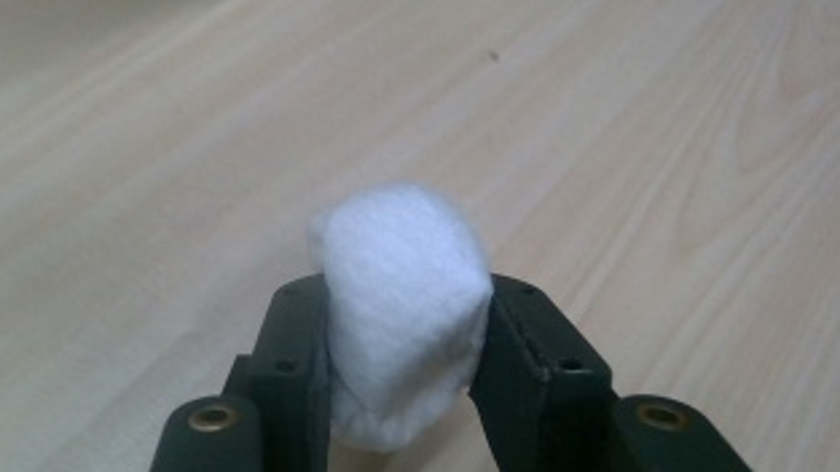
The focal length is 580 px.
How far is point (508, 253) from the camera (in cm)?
14.9
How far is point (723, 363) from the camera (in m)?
0.140
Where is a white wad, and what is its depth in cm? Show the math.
Pixel: (403, 309)
Edge pixels: (394, 186), (419, 432)
Apparent size = √((419 − 394)² + (432 − 186)²) = 247 px
Actual size ≈ 4.3 cm
Distance = focal length × actual size / apparent size = 580 × 4.3 / 247 = 10.1 cm
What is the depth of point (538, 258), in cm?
14.9
